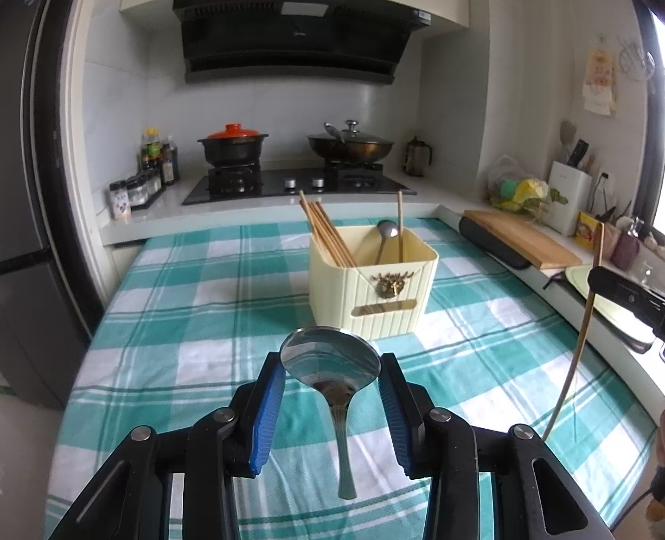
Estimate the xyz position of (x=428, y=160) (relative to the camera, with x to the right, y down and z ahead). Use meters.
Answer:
(0.447, -0.518, 1.225)

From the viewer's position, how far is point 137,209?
0.732 metres

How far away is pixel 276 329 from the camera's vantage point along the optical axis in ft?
1.353

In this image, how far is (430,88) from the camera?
110.3 centimetres

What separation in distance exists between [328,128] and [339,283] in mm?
538

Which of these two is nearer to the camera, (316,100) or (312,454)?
(312,454)

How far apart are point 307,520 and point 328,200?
74.9 cm

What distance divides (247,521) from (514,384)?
1.242 ft

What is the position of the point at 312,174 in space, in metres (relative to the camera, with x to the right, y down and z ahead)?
(-0.078, -0.377, 1.085)

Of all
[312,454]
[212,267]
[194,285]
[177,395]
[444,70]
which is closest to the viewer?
[312,454]

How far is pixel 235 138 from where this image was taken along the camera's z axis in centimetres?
82.0

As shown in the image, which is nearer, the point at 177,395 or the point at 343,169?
the point at 177,395

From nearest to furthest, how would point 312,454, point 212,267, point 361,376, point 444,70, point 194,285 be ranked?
point 361,376
point 312,454
point 194,285
point 212,267
point 444,70

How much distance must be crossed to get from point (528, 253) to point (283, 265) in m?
0.544

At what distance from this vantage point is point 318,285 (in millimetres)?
391

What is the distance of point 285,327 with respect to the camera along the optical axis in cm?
41.8

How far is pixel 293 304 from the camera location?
18.44 inches

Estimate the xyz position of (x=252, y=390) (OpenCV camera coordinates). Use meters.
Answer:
(-0.027, 0.041, 0.088)

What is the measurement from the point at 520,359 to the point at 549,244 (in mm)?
418

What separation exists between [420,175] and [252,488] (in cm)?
135.6

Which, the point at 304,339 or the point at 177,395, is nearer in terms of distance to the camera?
the point at 304,339

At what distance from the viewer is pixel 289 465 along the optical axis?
23.5cm

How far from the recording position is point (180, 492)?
0.601 feet
